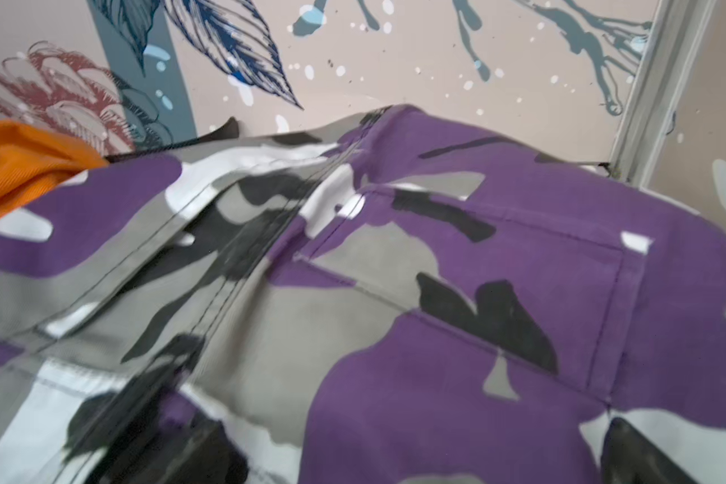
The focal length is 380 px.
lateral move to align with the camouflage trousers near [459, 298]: 1.8 cm right
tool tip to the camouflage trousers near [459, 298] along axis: 6.5 cm
